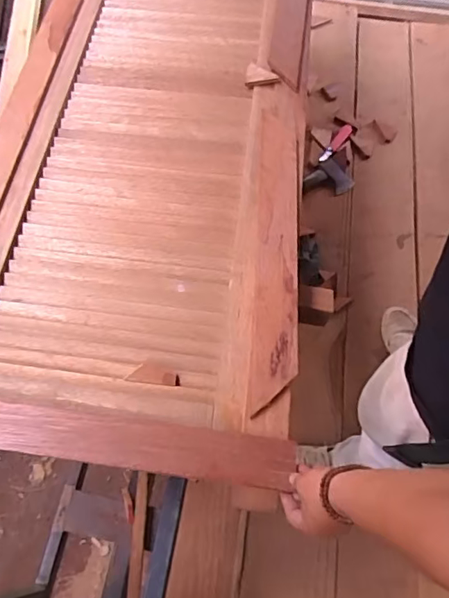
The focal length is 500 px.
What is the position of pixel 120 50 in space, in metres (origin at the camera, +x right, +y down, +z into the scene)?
(-0.226, -0.539, 1.036)

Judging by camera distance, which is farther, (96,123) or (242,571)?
(242,571)

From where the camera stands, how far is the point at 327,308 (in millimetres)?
866

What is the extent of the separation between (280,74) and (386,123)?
0.799 m

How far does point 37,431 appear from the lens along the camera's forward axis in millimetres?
668

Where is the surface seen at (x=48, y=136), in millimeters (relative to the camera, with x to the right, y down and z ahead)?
(-344, -319, 934)

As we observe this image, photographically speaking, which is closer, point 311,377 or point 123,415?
point 123,415

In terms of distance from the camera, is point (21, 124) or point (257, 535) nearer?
point (21, 124)

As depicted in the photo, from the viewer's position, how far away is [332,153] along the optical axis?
156.6 cm

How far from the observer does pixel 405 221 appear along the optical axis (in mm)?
1507

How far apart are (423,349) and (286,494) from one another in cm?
27.4

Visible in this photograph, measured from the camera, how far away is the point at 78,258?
825 millimetres

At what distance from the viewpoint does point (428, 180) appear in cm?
157.9

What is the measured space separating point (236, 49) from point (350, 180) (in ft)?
2.023

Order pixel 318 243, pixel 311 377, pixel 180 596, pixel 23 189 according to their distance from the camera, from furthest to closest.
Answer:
pixel 318 243 → pixel 311 377 → pixel 180 596 → pixel 23 189

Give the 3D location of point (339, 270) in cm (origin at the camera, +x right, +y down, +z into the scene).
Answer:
(31.1, -8.2, 139.8)

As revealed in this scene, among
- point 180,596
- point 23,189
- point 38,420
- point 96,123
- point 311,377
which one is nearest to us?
point 38,420

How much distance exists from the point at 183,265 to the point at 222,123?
0.335 metres

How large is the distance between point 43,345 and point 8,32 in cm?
216.8

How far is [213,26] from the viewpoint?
110.8 cm

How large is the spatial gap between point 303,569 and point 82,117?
1049 millimetres

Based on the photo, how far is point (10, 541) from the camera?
167.1 cm

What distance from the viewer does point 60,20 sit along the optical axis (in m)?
1.008
